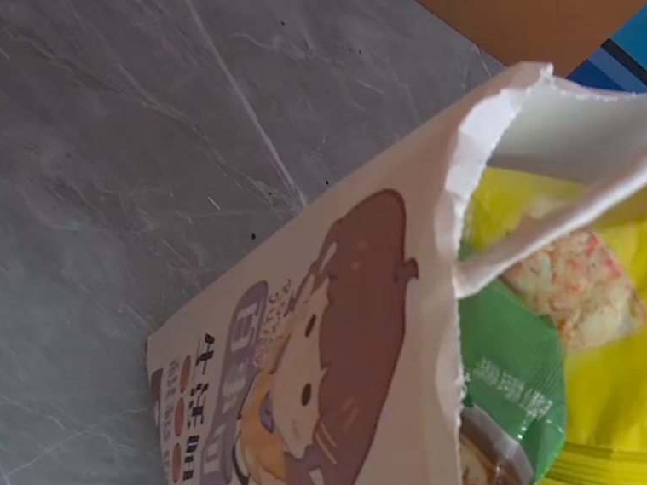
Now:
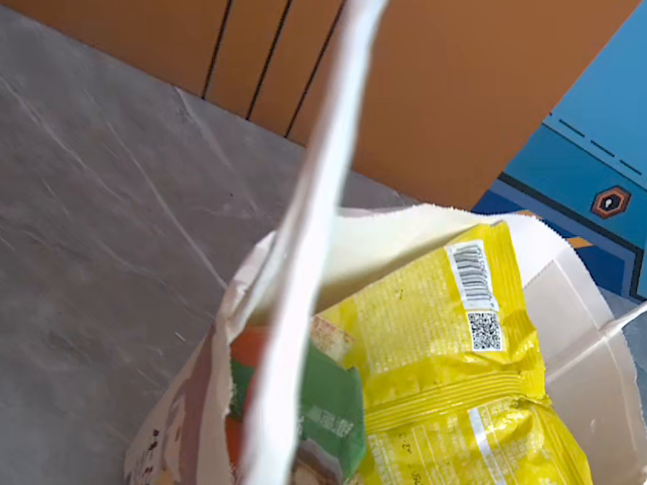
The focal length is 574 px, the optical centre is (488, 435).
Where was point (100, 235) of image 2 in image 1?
[120, 56]
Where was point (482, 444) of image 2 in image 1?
moved
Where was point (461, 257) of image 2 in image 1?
moved
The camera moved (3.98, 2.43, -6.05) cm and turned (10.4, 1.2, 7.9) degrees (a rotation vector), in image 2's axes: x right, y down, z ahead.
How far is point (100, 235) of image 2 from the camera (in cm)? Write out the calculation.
In image 1: (120, 56)
Lens distortion: small, but non-square pixels can throw off triangulation
Depth by eye ≈ 40.7 cm
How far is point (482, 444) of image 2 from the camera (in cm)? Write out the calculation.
In image 1: it moved, so can't triangulate
Depth by eye ≈ 23.5 cm
